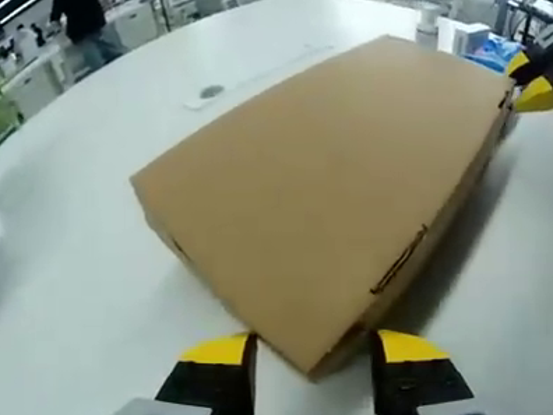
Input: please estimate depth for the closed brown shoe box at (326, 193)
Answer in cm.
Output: about 13 cm
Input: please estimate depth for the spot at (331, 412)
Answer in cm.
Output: about 15 cm
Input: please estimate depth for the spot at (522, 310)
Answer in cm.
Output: about 15 cm
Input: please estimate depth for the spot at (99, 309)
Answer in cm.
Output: about 22 cm
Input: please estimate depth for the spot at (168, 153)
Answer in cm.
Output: about 17 cm
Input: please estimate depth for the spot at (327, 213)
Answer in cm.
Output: about 13 cm
